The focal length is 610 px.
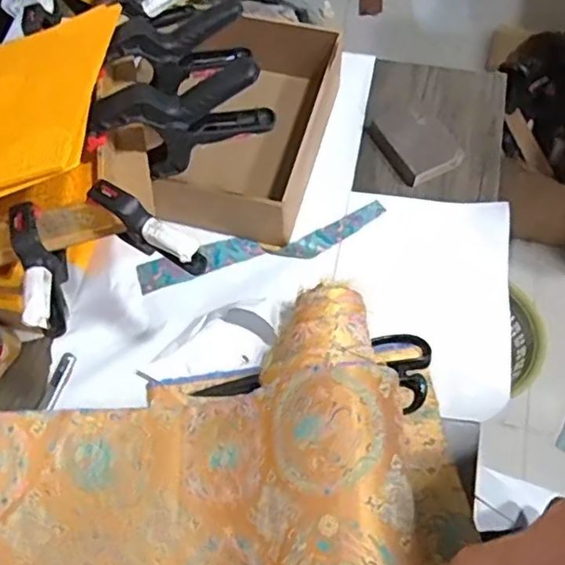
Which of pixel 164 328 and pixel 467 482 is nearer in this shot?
pixel 467 482

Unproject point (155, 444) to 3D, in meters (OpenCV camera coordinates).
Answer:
(-0.129, 0.165, 0.621)

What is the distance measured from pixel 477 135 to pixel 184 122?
0.382 m

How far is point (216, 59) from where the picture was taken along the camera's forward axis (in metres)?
0.634

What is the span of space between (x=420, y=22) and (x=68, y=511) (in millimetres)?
1518

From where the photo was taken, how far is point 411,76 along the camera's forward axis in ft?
2.577

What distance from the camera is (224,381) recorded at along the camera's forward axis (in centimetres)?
64.4

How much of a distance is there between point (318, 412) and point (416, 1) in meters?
1.501

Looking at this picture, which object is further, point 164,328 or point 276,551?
point 164,328

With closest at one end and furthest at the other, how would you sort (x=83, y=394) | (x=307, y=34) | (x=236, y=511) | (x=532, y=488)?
(x=236, y=511) < (x=83, y=394) < (x=307, y=34) < (x=532, y=488)

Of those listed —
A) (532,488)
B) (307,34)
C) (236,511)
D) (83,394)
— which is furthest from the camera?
(532,488)

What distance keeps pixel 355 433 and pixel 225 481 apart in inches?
6.18

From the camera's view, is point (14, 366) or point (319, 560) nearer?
point (319, 560)

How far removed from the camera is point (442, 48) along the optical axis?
166.8 centimetres

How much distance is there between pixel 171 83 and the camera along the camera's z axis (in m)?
0.613

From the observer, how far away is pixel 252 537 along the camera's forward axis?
55.6 centimetres

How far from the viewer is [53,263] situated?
0.499 m

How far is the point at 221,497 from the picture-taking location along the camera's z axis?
591 mm

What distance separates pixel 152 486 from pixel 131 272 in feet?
0.784

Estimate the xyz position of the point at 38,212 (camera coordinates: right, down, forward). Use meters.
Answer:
(-0.204, -0.059, 0.505)

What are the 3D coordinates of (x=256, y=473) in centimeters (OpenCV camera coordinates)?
(-2.4, 17.7, 56.7)

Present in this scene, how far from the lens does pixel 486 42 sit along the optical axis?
1646 mm

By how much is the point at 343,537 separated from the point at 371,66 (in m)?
0.589
